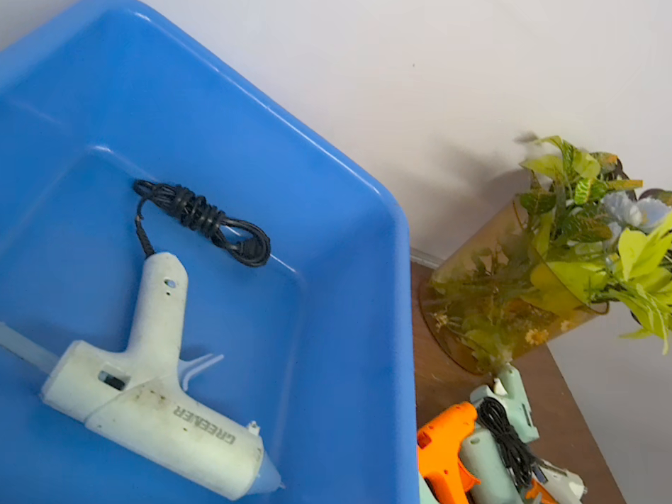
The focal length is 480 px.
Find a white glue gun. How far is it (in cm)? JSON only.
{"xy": [120, 392], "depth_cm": 28.1}
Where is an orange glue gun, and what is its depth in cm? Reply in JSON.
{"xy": [441, 437], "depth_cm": 45.0}
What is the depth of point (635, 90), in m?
0.553
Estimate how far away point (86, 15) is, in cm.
33.2
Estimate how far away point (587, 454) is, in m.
0.669
